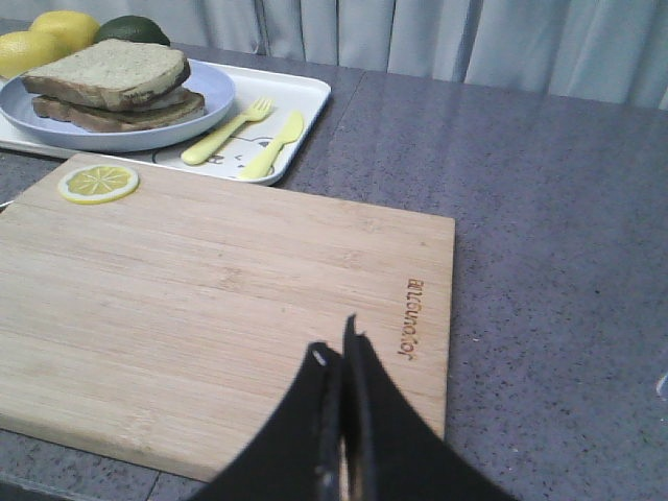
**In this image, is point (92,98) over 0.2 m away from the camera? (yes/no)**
yes

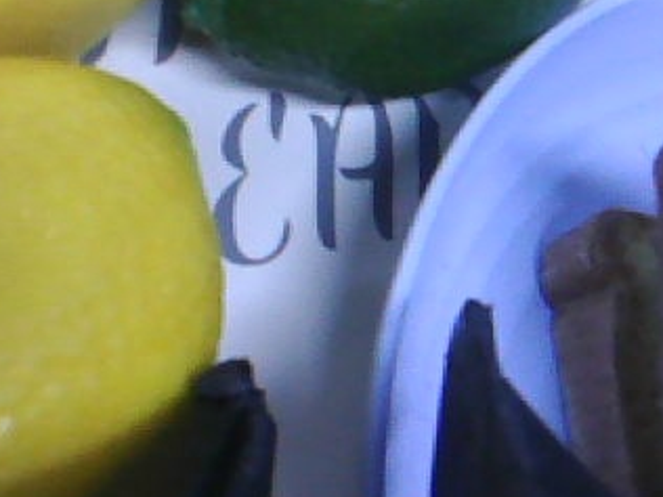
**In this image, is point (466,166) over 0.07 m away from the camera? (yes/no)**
yes

